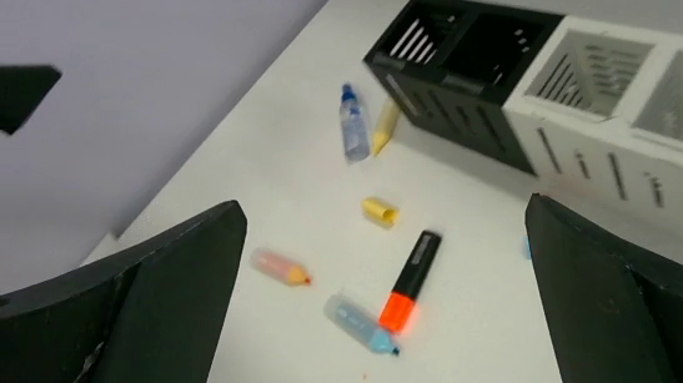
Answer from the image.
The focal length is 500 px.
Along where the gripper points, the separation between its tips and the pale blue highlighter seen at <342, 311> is 11 cm.
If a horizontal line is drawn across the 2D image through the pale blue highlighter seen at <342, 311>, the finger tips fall above it.
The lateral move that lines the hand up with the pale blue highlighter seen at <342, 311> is 5 cm to the left.
